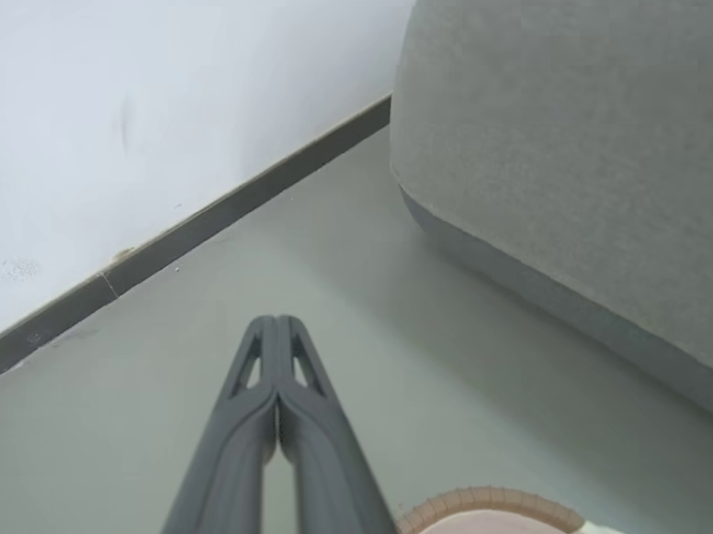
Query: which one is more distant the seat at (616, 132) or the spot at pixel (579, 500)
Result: the spot at pixel (579, 500)
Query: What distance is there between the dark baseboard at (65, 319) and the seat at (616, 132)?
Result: roughly 22.1 inches
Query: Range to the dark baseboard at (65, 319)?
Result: roughly 19.1 inches
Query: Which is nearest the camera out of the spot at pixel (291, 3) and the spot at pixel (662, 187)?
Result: the spot at pixel (662, 187)
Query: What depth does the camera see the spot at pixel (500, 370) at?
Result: roughly 18.1 inches
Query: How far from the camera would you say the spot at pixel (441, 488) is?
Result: roughly 15.1 inches
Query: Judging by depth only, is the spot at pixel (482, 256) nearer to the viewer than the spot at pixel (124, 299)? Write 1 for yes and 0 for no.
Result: 1
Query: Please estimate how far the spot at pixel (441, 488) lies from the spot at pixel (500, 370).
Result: roughly 5.4 inches
